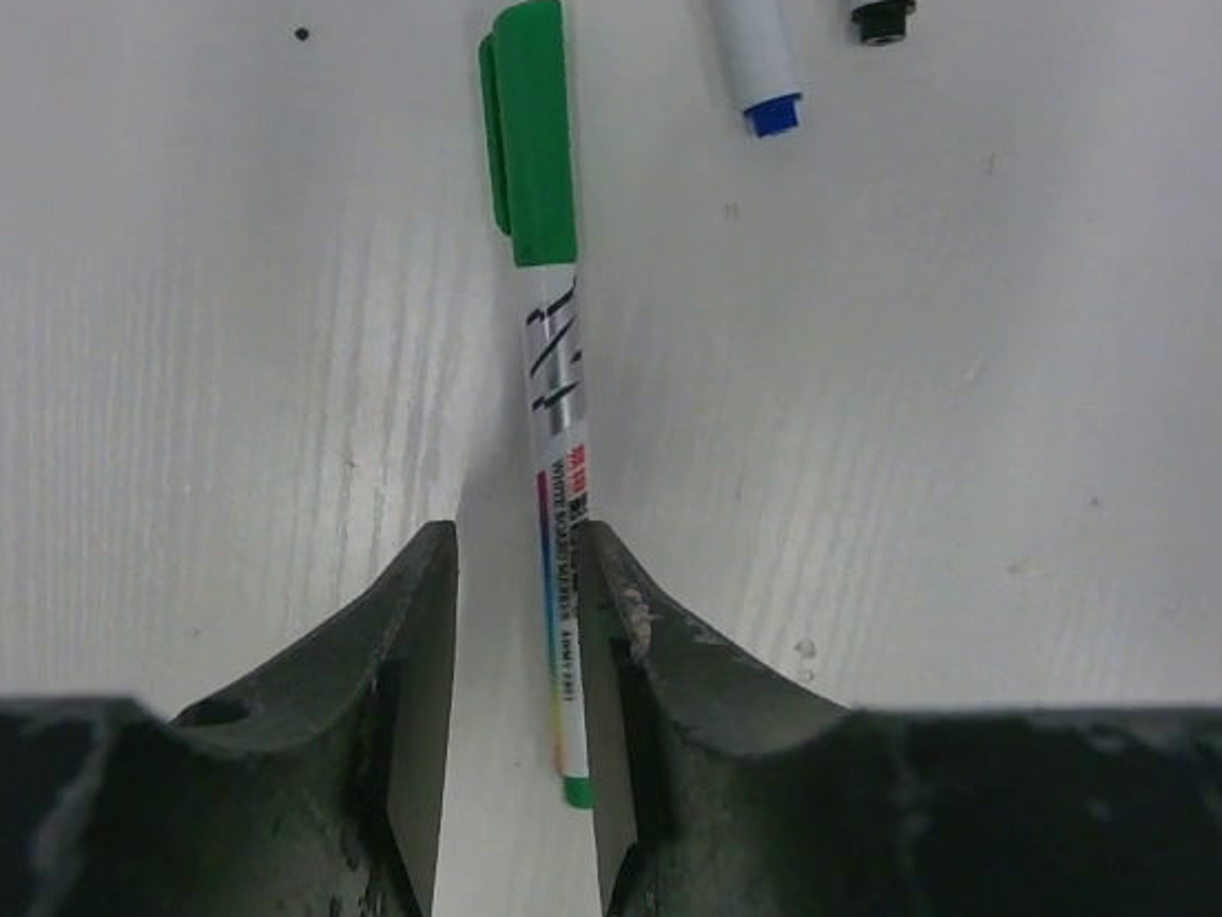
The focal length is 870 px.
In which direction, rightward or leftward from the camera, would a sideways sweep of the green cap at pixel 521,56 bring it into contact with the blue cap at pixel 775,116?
rightward
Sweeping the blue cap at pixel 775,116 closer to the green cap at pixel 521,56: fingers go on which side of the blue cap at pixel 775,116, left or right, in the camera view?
right
